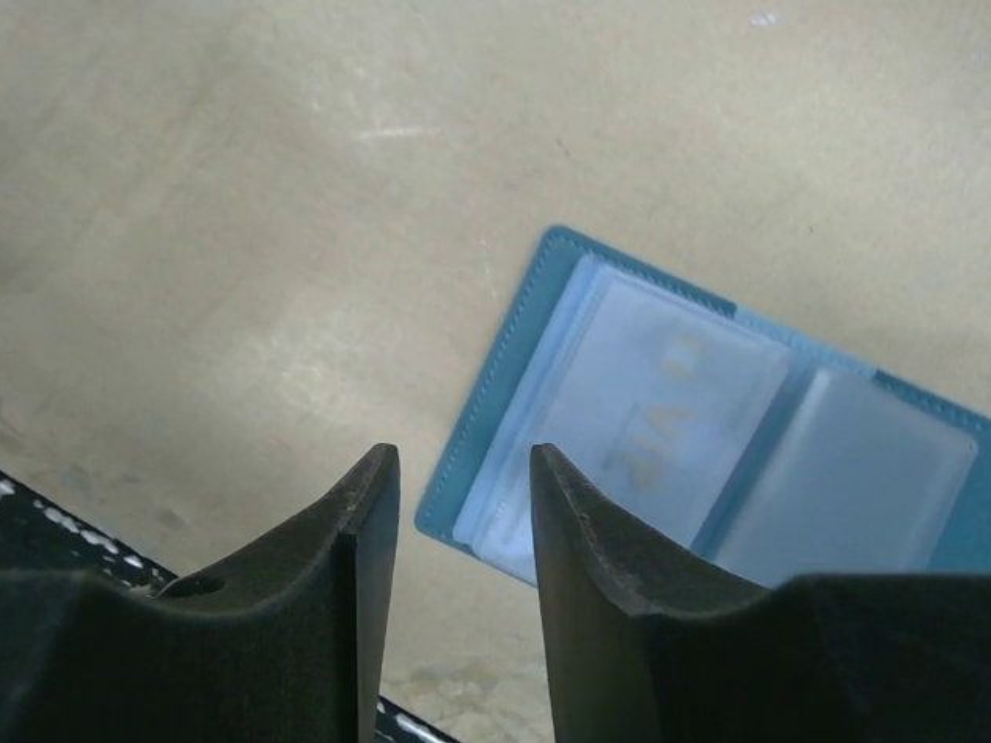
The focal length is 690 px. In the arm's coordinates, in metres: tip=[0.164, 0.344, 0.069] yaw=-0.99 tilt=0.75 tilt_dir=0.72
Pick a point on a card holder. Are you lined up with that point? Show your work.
Card holder: at (751, 457)
Where the gripper would land if it went straight down: (491, 408)
Gap right in the picture: about 0.078 m
Gap up in the picture: about -0.013 m
Picture right, in the arm's axes = (cos(yaw), sin(yaw)) = (cos(-0.99), sin(-0.99)) = (0.549, -0.836)
Picture up, in the arm's axes = (-sin(yaw), cos(yaw)) = (0.836, 0.549)
Move = gap right * picture right + gap up * picture up = 0.078 * (0.549, -0.836) + (-0.013) * (0.836, 0.549) = (0.032, -0.072) m
Goal = tip + move = (0.164, 0.344) + (0.032, -0.072) = (0.196, 0.272) m
Distance to move = sqrt(0.032^2 + (-0.072)^2) = 0.079 m
Lined up (within 0.02 m)? 0.079 >= 0.02, so no
